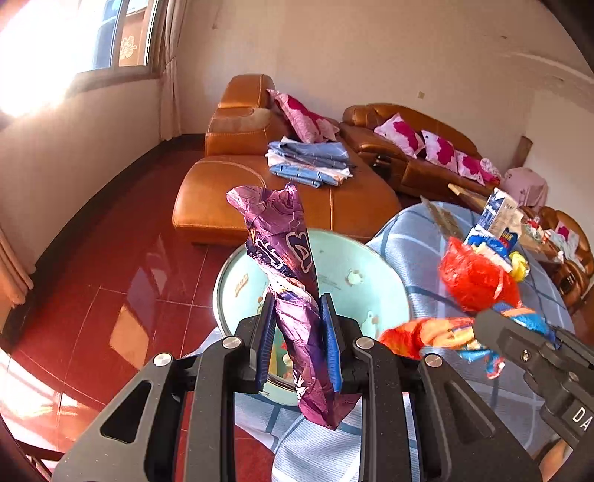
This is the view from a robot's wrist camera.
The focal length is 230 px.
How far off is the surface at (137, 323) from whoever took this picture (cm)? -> 69.2
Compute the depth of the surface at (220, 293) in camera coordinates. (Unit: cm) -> 21.4
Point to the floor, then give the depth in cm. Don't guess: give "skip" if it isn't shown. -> (111, 278), 80.6 cm
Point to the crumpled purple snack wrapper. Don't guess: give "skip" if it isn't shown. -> (286, 260)
